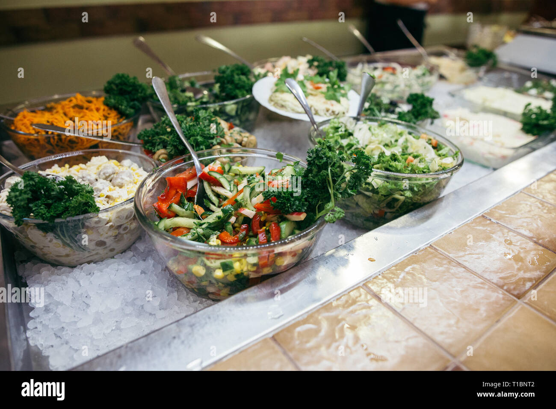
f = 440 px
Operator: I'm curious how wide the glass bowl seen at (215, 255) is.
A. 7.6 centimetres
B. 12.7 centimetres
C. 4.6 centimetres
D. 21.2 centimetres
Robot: D
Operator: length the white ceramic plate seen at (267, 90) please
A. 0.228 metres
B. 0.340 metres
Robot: A
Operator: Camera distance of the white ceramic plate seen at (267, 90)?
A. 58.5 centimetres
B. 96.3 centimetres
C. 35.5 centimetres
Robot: B
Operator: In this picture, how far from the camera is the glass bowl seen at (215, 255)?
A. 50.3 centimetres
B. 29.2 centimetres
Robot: A
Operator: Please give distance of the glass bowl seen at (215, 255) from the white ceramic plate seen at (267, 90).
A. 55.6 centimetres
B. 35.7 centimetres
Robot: A
